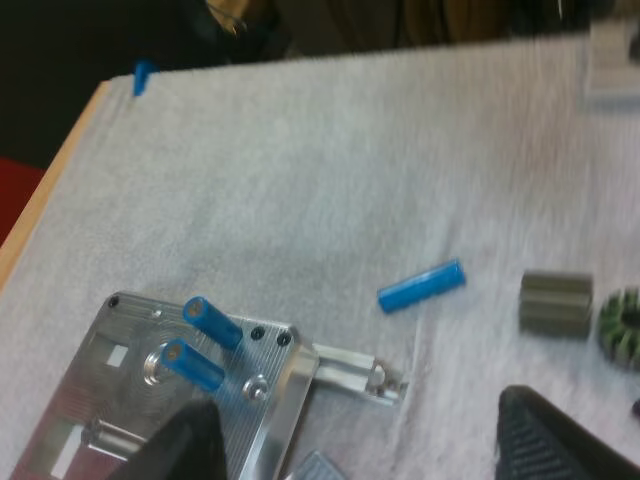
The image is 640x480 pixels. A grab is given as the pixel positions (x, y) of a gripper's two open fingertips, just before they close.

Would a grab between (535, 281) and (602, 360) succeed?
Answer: No

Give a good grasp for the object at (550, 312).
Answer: [[545, 357], [573, 273]]

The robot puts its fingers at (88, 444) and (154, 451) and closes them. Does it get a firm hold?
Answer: Yes

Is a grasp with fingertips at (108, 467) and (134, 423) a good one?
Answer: Yes

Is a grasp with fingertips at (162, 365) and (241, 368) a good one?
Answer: Yes

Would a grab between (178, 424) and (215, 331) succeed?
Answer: No

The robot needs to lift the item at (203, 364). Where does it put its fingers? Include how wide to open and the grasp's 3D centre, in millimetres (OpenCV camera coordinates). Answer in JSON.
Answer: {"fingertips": [[196, 402], [200, 342]], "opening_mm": 42, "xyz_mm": [-87, 78, 397]}

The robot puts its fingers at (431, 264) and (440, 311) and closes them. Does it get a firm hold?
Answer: Yes

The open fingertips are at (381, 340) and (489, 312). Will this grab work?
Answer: No

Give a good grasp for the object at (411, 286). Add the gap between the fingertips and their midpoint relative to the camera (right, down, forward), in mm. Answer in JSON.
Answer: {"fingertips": [[415, 271], [431, 314]], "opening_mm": 39, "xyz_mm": [67, 30, 448]}

